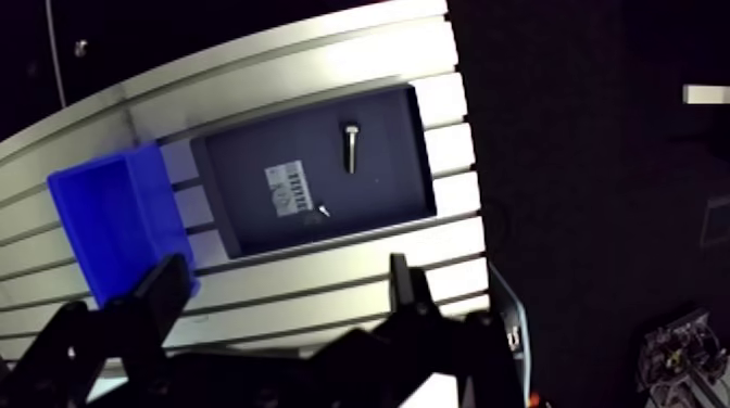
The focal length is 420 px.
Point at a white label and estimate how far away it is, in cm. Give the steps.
Position in the image: (285, 175)
Edge pixels: (282, 164), (295, 213)
Span in pixels = sqrt((295 - 282)^2 + (213 - 164)^2) = 51 px
Real span ≈ 5.0 cm
Depth = focal length * real span / span in pixels = 420 * 5.0 / 51 = 41.2 cm
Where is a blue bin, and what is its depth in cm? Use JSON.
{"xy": [112, 194], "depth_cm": 39.7}
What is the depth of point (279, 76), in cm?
36.5
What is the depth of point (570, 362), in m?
1.78
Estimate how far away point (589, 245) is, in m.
1.54
